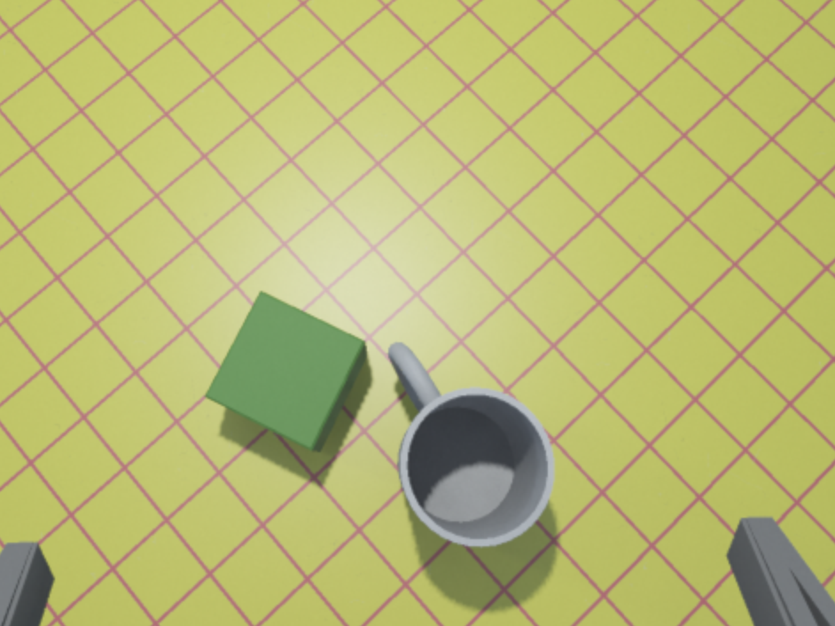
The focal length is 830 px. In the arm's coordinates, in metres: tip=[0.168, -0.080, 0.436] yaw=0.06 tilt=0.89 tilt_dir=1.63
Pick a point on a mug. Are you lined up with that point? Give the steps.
Mug: pixel (470, 458)
Going straight down, the gripper lands at: (387, 481)
Offset right in the image ≈ 0.048 m
Offset up in the image ≈ 0.011 m
Image right, in the arm's axes = (cos(yaw), sin(yaw)) = (cos(0.06), sin(0.06)) = (0.998, 0.060)
Image up, in the arm's axes = (-sin(yaw), cos(yaw)) = (-0.060, 0.998)
Move = offset right · image right + offset up · image up = 0.048 · (0.998, 0.060) + 0.011 · (-0.060, 0.998) = (0.047, 0.014) m
Goal = tip + move = (0.168, -0.080) + (0.047, 0.014) = (0.215, -0.066) m
Length of the move = √(0.047² + 0.014²) = 0.049 m
Lined up (within 0.02 m)? 0.049 ≥ 0.02, so no
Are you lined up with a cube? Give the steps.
Cube: pixel (288, 371)
Going straight down, the gripper lands at: (387, 481)
Offset right in the image ≈ -0.049 m
Offset up in the image ≈ 0.057 m
Image right, in the arm's axes = (cos(yaw), sin(yaw)) = (cos(0.06), sin(0.06)) = (0.998, 0.060)
Image up, in the arm's axes = (-sin(yaw), cos(yaw)) = (-0.060, 0.998)
Move = offset right · image right + offset up · image up = -0.049 · (0.998, 0.060) + 0.057 · (-0.060, 0.998) = (-0.052, 0.054) m
Goal = tip + move = (0.168, -0.080) + (-0.052, 0.054) = (0.116, -0.026) m
Length of the move = √((-0.052)² + 0.054²) = 0.075 m
Lined up (within 0.02 m)? 0.075 ≥ 0.02, so no
